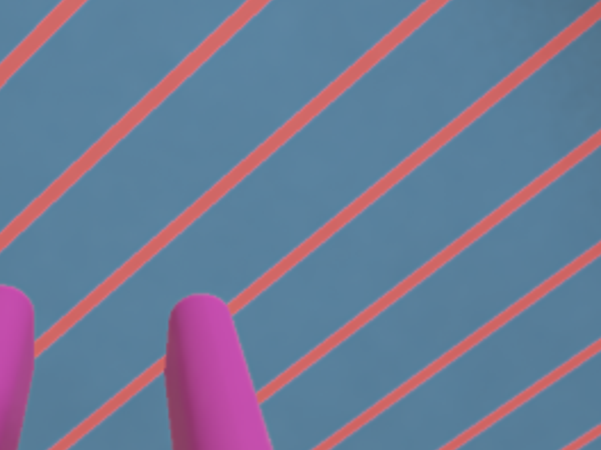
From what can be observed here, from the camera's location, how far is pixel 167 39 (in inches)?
11.67

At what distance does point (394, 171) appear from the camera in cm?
35.4

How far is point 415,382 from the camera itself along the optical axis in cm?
41.0

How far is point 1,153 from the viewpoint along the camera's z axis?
29.2cm

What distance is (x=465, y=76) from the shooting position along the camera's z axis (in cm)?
34.5

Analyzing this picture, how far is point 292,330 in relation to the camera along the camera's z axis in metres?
0.37

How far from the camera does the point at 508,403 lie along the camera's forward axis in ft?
1.42
